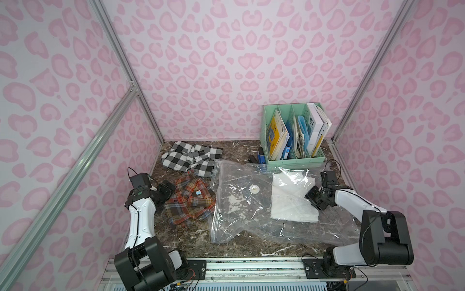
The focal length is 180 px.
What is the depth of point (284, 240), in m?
0.823
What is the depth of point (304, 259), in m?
0.768
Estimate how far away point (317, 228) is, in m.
0.851
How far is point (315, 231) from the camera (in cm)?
85.3
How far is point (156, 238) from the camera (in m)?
0.423
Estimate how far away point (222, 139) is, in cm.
126.5
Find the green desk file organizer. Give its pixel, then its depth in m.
(289, 133), 0.903 m
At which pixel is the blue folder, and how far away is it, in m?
(303, 127), 0.946 m
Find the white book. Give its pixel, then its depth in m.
(315, 137), 1.011 m
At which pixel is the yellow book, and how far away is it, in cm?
(278, 135), 95.6 cm
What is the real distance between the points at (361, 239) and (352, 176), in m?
0.719
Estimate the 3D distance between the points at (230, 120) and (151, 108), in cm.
47.3
